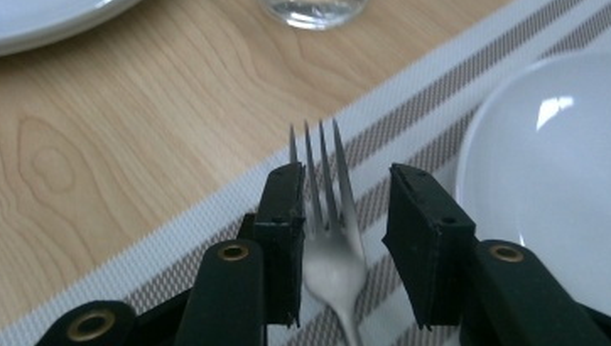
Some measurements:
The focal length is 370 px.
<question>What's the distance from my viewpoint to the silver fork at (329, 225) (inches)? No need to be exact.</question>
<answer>The silver fork at (329, 225) sits about 5 in away.</answer>
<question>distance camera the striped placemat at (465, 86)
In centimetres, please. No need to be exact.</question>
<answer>Somewhere near 18 cm.</answer>
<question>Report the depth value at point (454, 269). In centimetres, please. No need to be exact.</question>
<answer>7 cm, roughly.</answer>
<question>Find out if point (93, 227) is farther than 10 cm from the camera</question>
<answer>yes</answer>
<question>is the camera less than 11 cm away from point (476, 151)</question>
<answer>no</answer>
